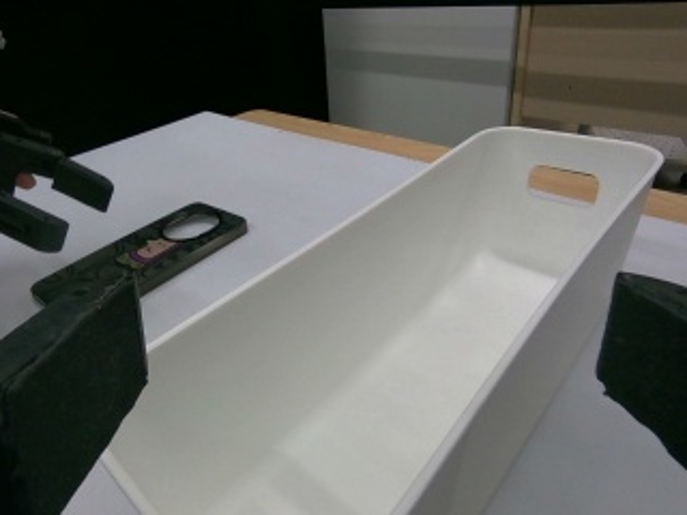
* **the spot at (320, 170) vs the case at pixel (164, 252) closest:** The case at pixel (164, 252)
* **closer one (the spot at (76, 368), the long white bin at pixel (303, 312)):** The spot at (76, 368)
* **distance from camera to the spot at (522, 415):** 18 centimetres
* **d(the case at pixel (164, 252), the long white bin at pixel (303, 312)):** 21 centimetres
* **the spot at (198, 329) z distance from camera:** 16 centimetres
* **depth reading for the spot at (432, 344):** 27 centimetres
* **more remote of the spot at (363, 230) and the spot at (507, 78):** The spot at (507, 78)
